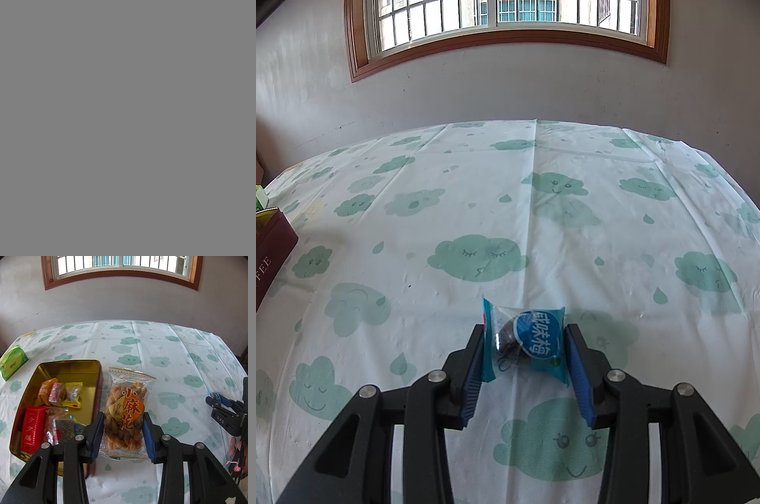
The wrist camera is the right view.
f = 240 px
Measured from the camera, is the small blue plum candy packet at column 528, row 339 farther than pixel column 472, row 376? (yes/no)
Yes.
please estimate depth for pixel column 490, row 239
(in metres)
Depth: 0.182 metres.
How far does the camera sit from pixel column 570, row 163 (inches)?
Approximately 10.5 inches.
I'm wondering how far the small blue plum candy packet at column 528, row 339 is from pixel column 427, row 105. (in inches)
I get 48.3 inches.
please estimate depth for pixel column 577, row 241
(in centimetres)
17.5 centimetres, roughly.
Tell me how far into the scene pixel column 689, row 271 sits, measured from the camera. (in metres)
Somewhere near 0.147 metres.
